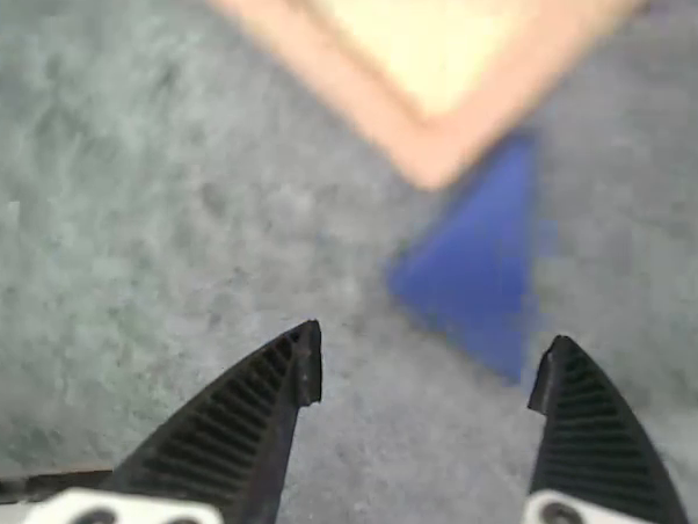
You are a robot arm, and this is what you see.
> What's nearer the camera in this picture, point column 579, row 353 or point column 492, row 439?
point column 579, row 353
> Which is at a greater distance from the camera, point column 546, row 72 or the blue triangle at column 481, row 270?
the blue triangle at column 481, row 270
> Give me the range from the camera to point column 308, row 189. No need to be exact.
13 cm
